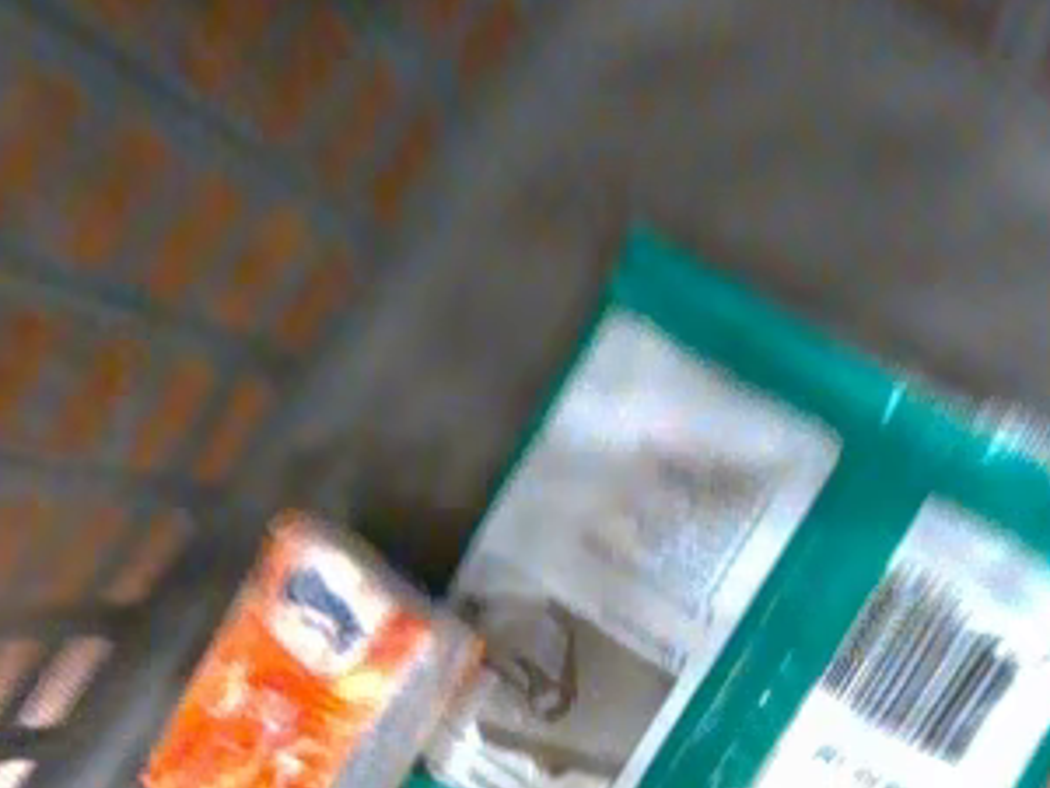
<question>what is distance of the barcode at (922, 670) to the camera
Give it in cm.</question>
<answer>24.8 cm, roughly.</answer>
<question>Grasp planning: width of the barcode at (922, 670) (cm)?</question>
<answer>Maybe 3.3 cm.</answer>
